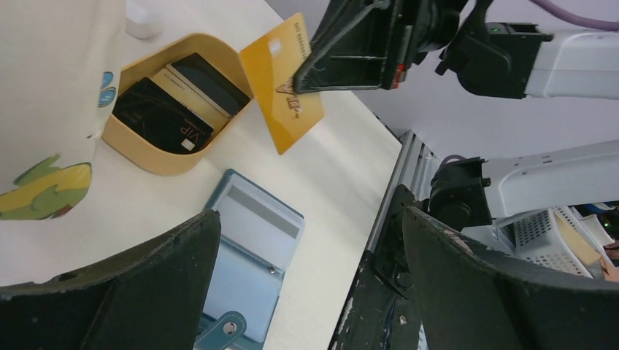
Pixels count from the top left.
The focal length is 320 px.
<question>How much further along its pointing direction must the tool tip go to reach the level of the orange credit card at (274,56)?</question>
<answer>101 millimeters</answer>
<question>How far is the orange credit card at (274,56) laterally from where the fingertips are?</question>
<answer>left: 22 millimeters</answer>
<question>How far should the hand move laterally to line up with the dark card at (155,116)?</question>
<answer>left: 150 millimeters</answer>
<question>How much further along its pointing direction must the tool tip go to reach the level of the dark card at (155,116)?</question>
<answer>156 millimeters</answer>
